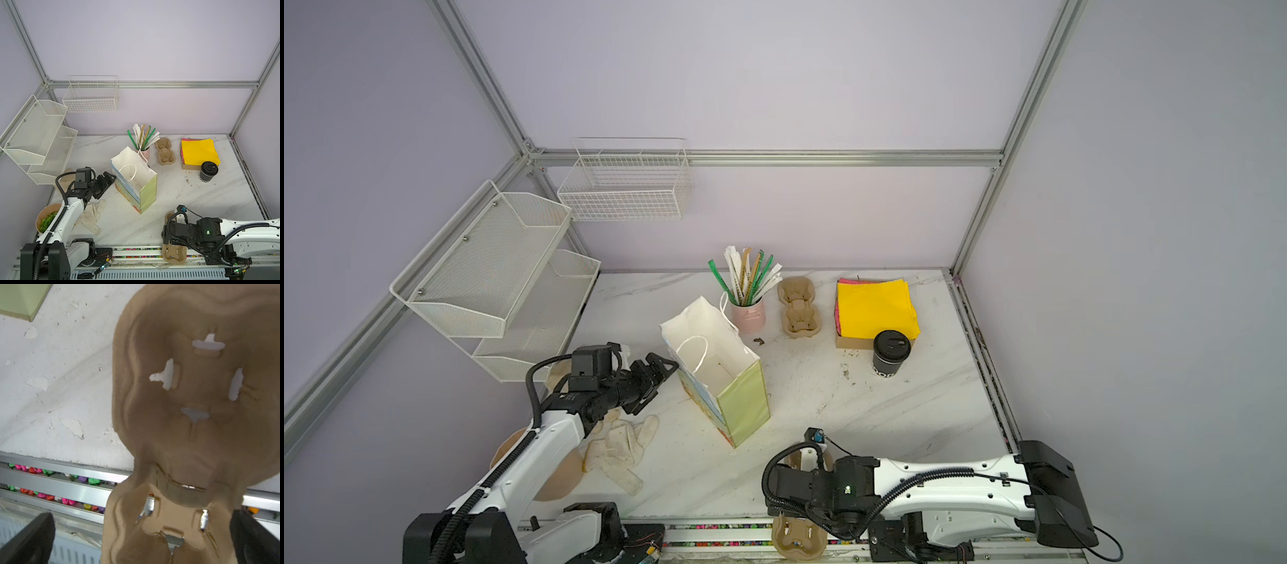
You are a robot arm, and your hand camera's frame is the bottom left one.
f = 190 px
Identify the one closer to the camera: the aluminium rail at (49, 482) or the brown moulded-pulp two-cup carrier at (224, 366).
the brown moulded-pulp two-cup carrier
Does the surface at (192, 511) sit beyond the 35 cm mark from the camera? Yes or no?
no
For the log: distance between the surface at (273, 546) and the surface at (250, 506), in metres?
0.094 m
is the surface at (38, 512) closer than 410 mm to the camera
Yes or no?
yes
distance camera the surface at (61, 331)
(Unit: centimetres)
17.3 cm
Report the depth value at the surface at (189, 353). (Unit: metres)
0.124 m
